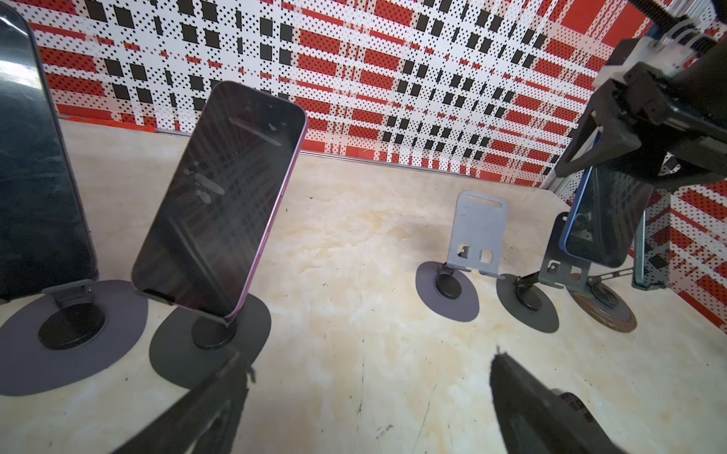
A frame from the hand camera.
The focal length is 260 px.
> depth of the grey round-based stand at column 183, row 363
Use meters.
~0.194 m
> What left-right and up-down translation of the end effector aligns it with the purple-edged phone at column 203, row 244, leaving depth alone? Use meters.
0.107 m to the left and 0.001 m up
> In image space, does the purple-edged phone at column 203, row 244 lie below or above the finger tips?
above
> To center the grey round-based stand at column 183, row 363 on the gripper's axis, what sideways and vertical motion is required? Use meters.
0.139 m to the left and 0.087 m down
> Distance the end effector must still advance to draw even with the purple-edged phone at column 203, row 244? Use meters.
~0.085 m
